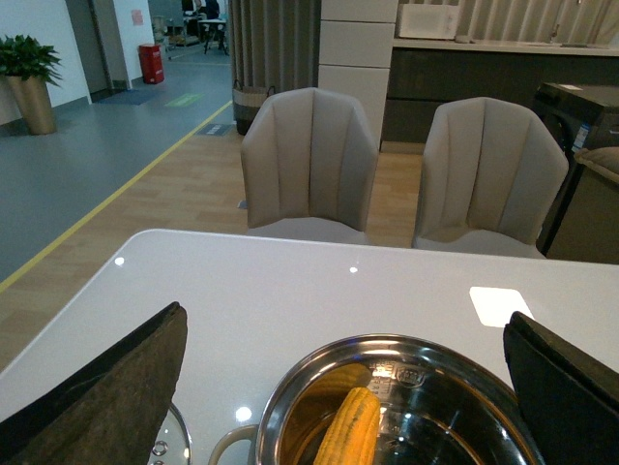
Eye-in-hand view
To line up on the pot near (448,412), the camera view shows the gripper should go down.
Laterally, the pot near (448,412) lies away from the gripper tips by thirteen centimetres right.
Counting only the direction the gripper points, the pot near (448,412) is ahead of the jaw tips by seventeen centimetres.
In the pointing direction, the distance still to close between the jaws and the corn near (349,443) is twelve centimetres.
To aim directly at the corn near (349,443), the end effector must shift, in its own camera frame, down.
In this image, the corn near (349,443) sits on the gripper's right.
